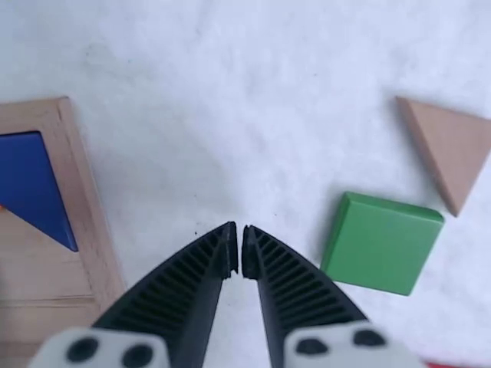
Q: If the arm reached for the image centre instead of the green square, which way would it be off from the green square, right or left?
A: left
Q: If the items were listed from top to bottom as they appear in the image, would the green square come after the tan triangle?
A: yes
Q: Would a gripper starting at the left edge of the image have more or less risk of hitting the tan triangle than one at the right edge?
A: less
